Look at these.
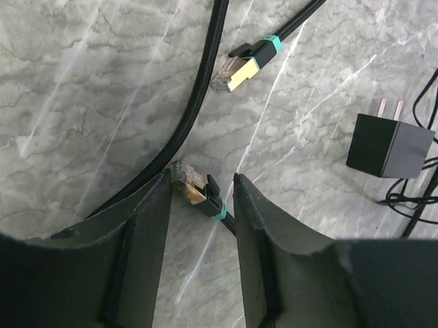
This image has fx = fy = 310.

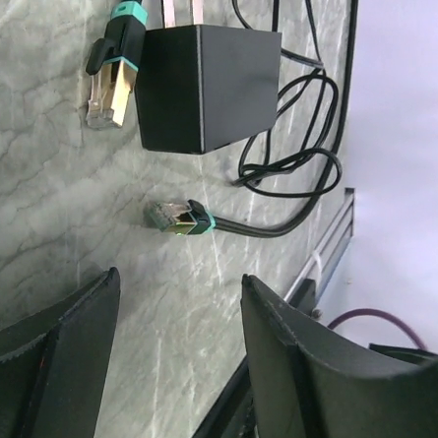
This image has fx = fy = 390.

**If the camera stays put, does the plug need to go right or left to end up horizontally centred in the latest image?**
Right.

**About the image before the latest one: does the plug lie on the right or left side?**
Right.

